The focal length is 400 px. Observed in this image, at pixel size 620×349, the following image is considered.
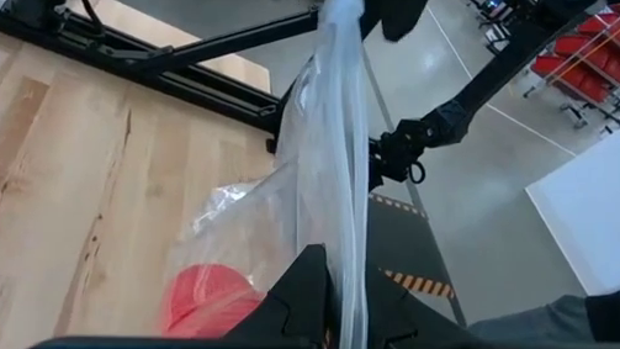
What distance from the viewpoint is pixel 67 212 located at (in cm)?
37.9

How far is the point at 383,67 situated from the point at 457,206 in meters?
1.332

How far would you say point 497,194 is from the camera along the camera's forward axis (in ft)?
10.318

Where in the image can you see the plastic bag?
(332,188)

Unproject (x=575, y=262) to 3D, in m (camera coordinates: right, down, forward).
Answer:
(1.968, 0.656, 3.066)

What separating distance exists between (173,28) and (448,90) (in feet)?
11.837

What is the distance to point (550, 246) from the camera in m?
3.101

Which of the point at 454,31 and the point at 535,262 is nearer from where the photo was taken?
the point at 535,262

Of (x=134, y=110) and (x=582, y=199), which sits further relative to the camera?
(x=582, y=199)

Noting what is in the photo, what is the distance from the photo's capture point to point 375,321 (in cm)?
6.4

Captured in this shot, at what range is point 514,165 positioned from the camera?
372.3 centimetres

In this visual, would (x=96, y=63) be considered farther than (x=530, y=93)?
No

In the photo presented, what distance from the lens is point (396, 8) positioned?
0.421ft

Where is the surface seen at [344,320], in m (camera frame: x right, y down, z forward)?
(0.007, 0.029, 0.078)

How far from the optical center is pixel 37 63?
1.535 ft

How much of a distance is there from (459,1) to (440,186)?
4161 mm

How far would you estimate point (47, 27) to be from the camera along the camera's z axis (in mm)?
482

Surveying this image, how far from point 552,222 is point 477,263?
1303 mm
